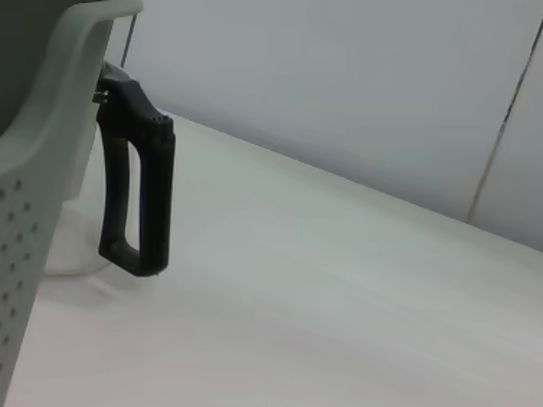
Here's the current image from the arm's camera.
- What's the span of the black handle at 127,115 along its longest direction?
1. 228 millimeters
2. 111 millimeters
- 2
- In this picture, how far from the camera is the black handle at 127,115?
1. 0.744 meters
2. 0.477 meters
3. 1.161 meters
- 2
